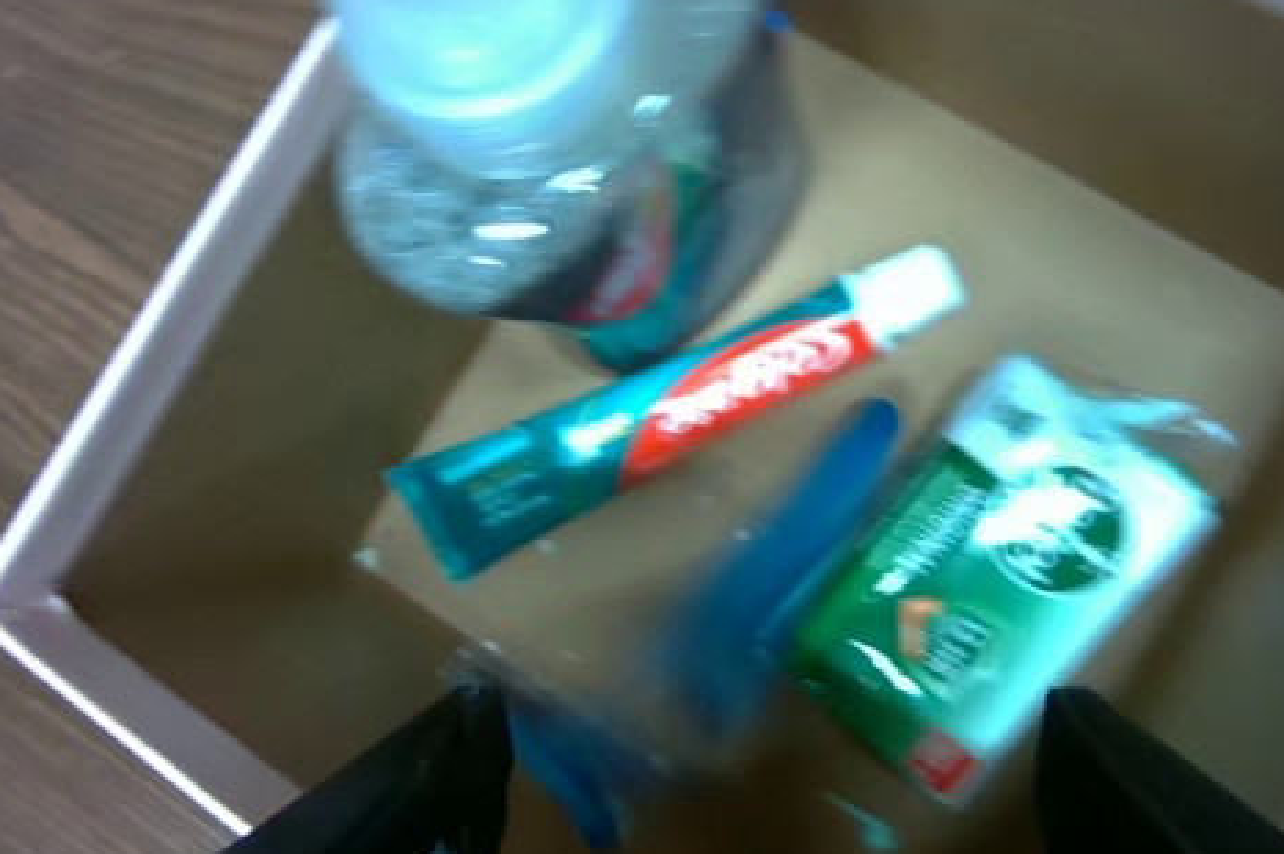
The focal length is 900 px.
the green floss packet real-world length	8.6 cm
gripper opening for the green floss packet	5.3 cm
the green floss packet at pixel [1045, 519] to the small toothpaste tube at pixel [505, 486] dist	12.4 cm
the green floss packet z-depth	18.4 cm
